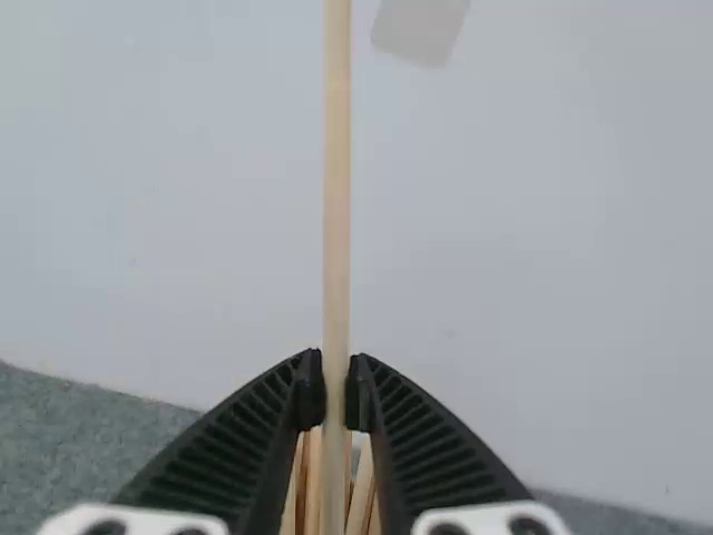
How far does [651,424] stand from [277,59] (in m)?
0.412

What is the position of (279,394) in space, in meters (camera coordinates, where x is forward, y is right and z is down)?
(0.111, -0.020, 0.028)

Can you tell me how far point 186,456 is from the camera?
8.7 cm

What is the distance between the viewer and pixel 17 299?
1.370 feet

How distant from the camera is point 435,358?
413 mm

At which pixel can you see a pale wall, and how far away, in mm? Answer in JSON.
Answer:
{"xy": [557, 222], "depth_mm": 369}

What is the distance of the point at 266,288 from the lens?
401mm

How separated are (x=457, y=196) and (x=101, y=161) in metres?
0.264

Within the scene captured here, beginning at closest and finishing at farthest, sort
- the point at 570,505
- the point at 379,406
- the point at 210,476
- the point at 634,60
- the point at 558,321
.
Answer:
1. the point at 210,476
2. the point at 379,406
3. the point at 634,60
4. the point at 558,321
5. the point at 570,505

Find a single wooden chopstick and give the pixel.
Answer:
(335, 167)

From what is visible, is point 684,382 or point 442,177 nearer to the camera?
point 442,177

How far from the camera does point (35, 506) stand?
0.322 meters

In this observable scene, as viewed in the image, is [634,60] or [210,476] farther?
[634,60]

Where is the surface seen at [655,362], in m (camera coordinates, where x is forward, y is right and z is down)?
(0.403, 0.230, 0.076)

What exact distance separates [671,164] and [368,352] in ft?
0.859

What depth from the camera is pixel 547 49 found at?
1.091 feet

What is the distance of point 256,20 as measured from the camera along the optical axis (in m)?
0.338

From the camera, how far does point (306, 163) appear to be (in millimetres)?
365

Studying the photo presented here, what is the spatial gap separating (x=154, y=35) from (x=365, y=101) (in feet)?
0.496
